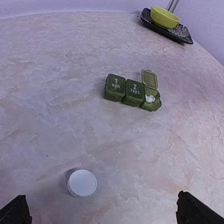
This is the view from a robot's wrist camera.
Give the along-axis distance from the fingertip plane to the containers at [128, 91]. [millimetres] 180 millimetres
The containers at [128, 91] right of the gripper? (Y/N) Y
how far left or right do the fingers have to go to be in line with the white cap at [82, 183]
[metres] Left: 0.020 metres
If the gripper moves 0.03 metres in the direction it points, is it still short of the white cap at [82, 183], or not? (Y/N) Y
